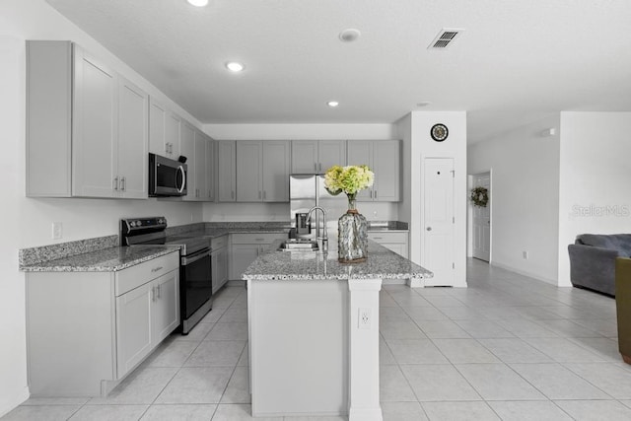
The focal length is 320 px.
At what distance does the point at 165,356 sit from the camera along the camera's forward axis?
2.74 m

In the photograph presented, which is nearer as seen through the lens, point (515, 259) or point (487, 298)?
point (487, 298)

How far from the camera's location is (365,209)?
18.1ft

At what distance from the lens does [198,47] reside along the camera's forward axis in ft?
9.25

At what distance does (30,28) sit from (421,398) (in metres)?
3.57

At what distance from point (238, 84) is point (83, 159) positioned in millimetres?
1960

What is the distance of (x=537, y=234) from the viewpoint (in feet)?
17.5

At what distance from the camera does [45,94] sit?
211cm

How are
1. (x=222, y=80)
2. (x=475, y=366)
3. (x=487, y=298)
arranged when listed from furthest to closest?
(x=487, y=298) > (x=222, y=80) > (x=475, y=366)

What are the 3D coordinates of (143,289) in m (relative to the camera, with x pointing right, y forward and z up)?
(-1.31, 2.45, -0.60)

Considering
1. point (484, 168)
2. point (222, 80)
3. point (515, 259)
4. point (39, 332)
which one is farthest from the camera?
point (484, 168)

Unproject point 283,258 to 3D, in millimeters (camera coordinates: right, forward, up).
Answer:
(-218, 2195, -329)

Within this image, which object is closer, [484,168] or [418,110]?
[418,110]

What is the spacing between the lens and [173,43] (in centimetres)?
274

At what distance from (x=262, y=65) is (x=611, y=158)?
5.38 metres

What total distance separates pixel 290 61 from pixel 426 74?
147 cm

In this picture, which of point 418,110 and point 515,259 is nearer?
point 418,110

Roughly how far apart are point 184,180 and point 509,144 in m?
5.78

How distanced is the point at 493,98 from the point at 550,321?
9.10 ft

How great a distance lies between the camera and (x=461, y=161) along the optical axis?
492 centimetres

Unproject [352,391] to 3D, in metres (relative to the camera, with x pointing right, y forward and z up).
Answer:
(0.21, 1.82, -1.03)

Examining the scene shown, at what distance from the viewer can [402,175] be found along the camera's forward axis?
5.25m

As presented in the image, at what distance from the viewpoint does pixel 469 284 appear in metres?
5.12
